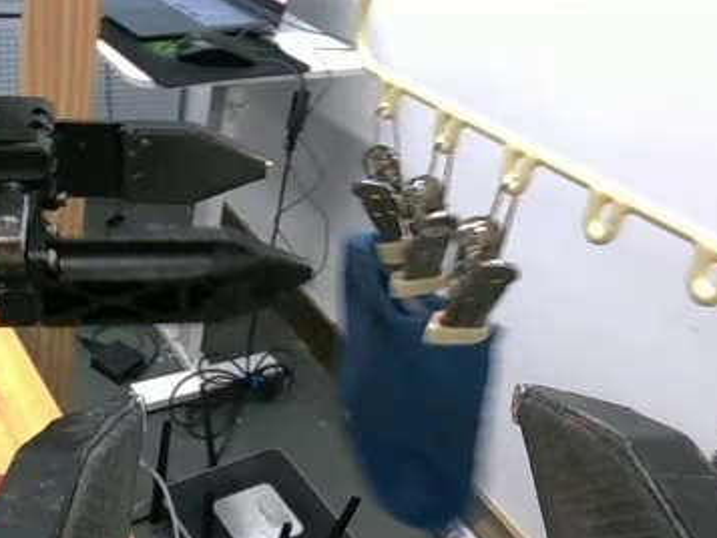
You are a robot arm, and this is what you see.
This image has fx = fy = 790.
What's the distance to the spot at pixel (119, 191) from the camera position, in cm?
25.3cm.

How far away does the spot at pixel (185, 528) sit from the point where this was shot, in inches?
42.0in.

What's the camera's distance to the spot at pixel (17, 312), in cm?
20.4cm.

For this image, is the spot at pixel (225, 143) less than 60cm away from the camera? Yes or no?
Yes.

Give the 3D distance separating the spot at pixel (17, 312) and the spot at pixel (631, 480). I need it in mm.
174mm.

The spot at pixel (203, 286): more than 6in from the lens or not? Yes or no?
Yes.

